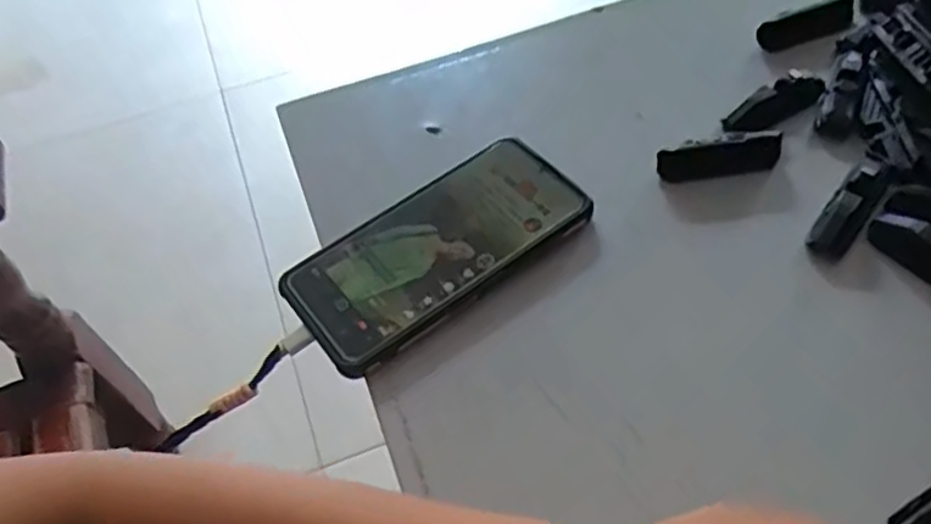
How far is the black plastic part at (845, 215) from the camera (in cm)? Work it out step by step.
Opposite edges: (880, 162), (818, 256)
True span across the view ≈ 6.1 cm
Apparent span = √((880 − 818)² + (256 − 162)²) = 113 px
Focal length ≈ 770 px
Distance from the camera = focal length × true span / apparent span = 770 × 6.1 / 113 = 41.6 cm
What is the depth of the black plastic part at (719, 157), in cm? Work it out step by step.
Opposite edges: (656, 164), (781, 147)
True span across the view ≈ 7.3 cm
Apparent span = √((781 − 656)² + (164 − 147)²) = 126 px
Distance from the camera = focal length × true span / apparent span = 770 × 7.3 / 126 = 44.6 cm
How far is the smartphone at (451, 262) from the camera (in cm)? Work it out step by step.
Opposite edges: (311, 335), (554, 167)
True span across the view ≈ 16.3 cm
Apparent span = √((554 − 311)² + (335 − 167)²) = 295 px
Distance from the camera = focal length × true span / apparent span = 770 × 16.3 / 295 = 42.5 cm
